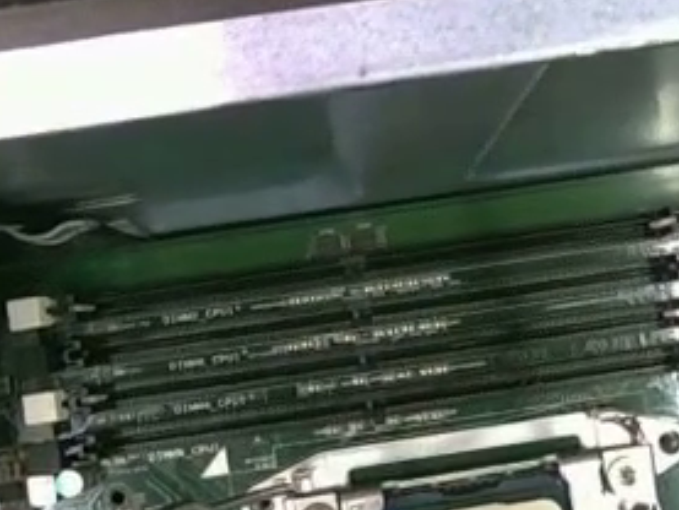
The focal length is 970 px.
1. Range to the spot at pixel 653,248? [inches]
Approximately 8.5 in.
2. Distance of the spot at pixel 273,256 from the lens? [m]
Approximately 0.221 m.
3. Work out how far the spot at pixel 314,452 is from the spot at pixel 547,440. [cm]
Approximately 5.3 cm.
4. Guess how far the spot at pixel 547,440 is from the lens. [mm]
Approximately 215 mm.
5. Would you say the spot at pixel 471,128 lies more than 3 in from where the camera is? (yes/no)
Yes.
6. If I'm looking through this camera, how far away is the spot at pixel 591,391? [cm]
Approximately 21.7 cm.
